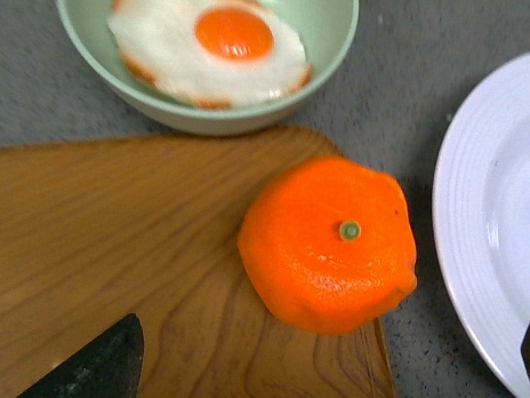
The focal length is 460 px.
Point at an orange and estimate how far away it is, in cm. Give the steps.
Pixel: (327, 240)
Edges: (253, 283), (407, 206)
Span in the image = sqrt((407 - 253)^2 + (283 - 206)^2) = 172 px
Real span: about 6.8 cm
Depth = focal length * real span / span in the image = 460 * 6.8 / 172 = 18.2 cm
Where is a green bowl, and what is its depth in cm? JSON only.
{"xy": [316, 0], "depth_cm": 23.5}
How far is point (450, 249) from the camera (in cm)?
21.1
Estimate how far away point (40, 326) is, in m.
0.19
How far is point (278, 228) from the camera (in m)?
0.17
